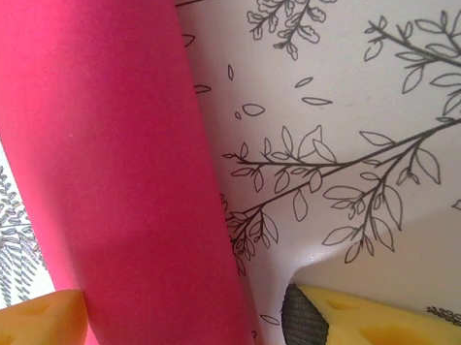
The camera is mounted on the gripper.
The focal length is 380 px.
1. teleop check: sideways distance from claw to the pink sheet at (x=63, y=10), in centimetres?
2.4 left
2. In this wrist-cam shot, should you move up or down to point straight at the pink sheet?
up
3. How deep is the pink sheet relative to the fingertips, in the gripper's pointing direction, in centimetres? Number only.
0.7
